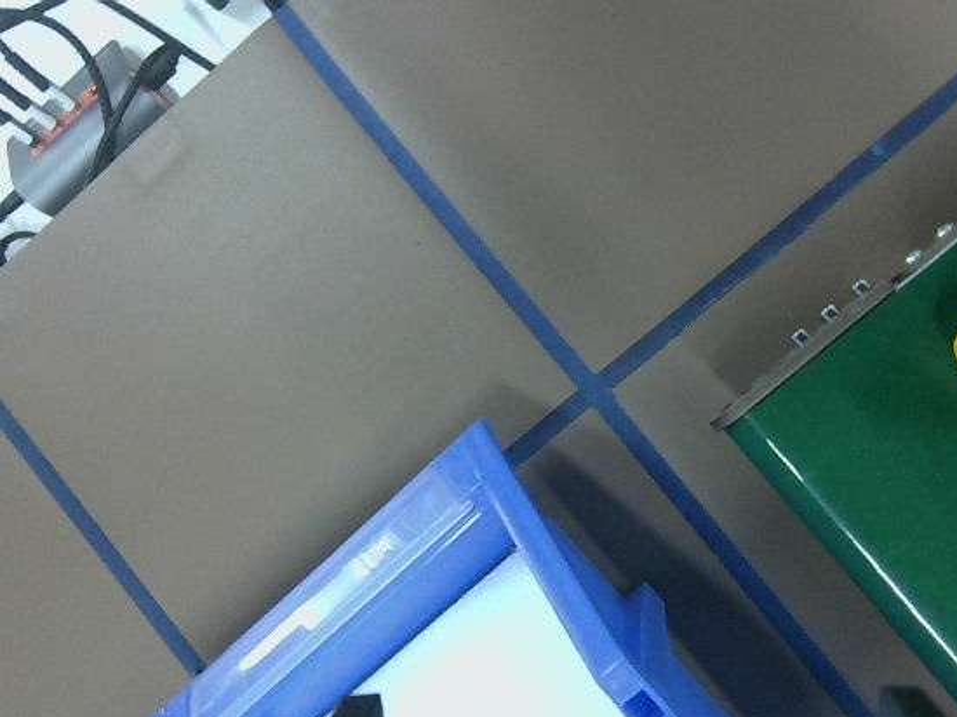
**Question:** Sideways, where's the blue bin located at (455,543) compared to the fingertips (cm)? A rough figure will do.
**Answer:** left by 6 cm

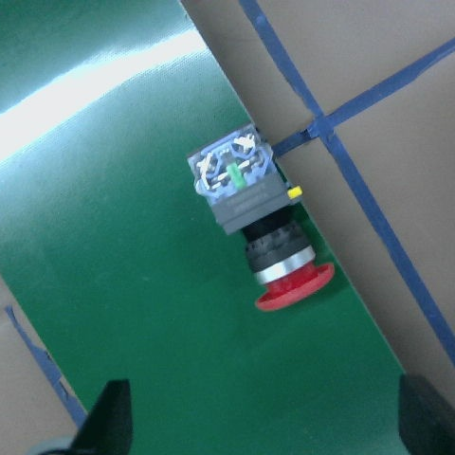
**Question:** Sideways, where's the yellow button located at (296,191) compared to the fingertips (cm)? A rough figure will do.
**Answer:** right by 2 cm

